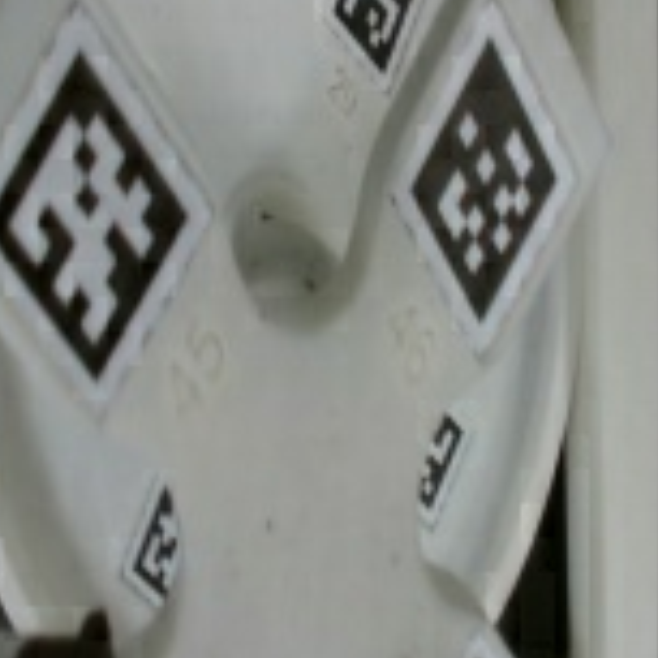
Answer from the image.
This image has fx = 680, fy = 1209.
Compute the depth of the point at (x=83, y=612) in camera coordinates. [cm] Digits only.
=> 23.0
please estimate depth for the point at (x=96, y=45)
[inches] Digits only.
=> 3.7
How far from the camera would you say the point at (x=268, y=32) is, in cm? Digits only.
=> 21.5
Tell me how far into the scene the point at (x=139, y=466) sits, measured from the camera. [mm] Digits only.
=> 231
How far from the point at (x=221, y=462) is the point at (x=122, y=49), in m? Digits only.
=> 0.037
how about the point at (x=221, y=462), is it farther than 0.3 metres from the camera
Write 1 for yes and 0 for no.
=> 0
